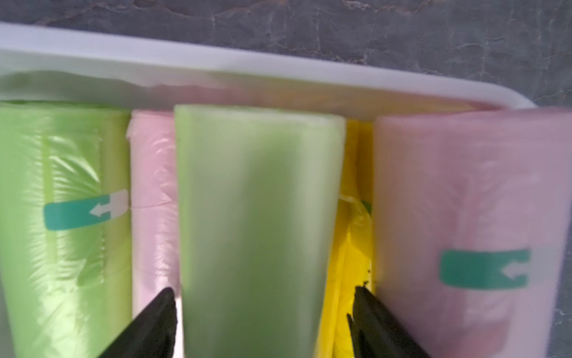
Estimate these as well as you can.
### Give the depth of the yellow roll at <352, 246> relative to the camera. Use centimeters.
Approximately 10.5 centimeters

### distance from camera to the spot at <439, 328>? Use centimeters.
Approximately 7.2 centimeters

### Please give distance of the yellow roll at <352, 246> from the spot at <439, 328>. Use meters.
Approximately 0.037 meters

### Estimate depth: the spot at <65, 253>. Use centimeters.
Approximately 8.4 centimeters

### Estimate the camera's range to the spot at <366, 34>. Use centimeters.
Approximately 13.7 centimeters

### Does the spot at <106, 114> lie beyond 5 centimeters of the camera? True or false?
True

